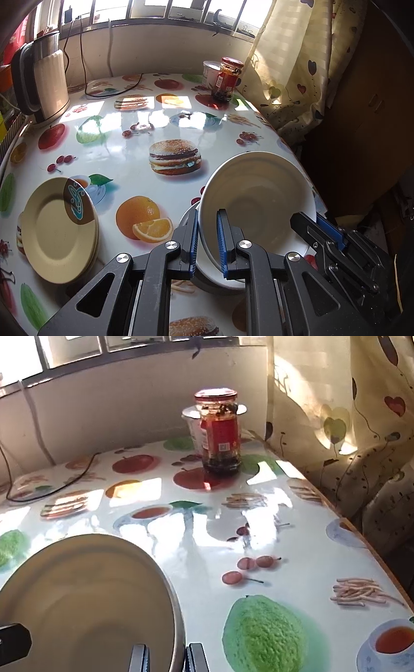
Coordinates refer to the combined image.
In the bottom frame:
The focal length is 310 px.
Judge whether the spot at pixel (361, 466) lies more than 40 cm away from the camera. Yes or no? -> Yes.
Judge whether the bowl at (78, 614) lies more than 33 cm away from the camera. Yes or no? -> No.
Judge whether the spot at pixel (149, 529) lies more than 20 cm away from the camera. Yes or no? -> Yes.
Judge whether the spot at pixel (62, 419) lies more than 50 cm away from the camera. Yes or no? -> Yes.
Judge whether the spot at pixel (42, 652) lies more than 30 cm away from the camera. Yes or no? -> No.
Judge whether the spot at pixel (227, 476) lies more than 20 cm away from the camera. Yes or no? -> Yes.
